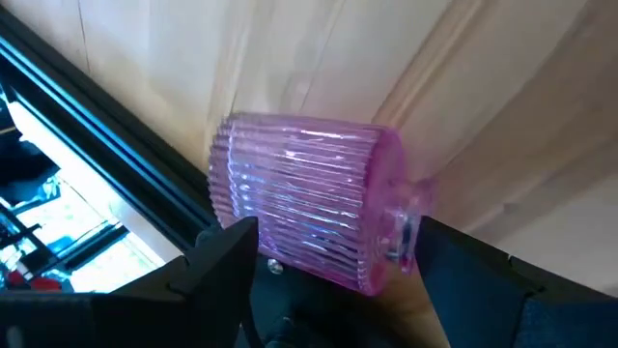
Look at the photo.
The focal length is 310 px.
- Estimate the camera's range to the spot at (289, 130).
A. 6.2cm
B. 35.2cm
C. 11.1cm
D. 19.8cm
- C
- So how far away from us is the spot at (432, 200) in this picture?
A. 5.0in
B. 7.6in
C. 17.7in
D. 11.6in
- A
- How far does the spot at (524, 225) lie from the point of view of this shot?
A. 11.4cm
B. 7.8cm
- A
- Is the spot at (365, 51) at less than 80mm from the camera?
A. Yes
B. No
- B
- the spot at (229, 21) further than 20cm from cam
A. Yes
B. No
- B
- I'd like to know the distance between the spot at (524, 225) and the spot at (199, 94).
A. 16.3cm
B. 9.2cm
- A
